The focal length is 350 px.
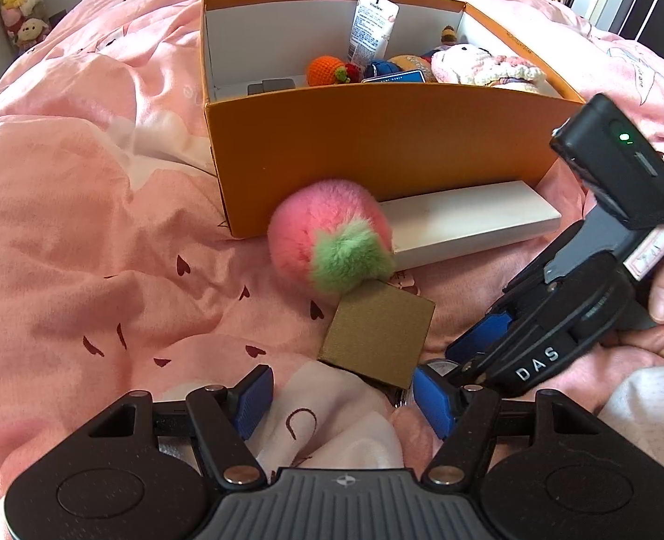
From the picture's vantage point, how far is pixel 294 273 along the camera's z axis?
0.210 metres

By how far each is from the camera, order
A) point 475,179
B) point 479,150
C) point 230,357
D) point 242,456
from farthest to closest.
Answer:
point 475,179, point 479,150, point 230,357, point 242,456

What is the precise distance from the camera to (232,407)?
3.88 inches

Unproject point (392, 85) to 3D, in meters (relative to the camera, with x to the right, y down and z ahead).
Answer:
(0.032, -0.100, 0.168)

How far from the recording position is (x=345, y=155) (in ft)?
0.675

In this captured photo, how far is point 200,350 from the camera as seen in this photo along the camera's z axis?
17.8cm

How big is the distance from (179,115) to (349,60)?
19.2 centimetres

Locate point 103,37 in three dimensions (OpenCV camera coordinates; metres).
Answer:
(-0.398, -0.409, 0.401)

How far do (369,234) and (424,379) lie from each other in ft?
0.316

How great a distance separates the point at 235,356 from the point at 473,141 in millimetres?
211

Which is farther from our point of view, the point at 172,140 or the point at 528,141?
the point at 172,140

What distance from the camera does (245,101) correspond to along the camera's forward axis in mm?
152

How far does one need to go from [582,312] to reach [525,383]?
1.75 inches

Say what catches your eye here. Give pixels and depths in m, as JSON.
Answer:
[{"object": "white tube", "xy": [370, 23], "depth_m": 0.289}, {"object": "long white box", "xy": [469, 221], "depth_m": 0.238}, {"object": "orange cardboard box", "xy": [381, 136], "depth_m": 0.199}]

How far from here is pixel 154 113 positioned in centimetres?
26.7

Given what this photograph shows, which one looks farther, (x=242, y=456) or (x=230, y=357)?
(x=230, y=357)

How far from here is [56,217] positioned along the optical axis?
163 mm

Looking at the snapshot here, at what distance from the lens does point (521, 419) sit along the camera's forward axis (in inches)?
3.15
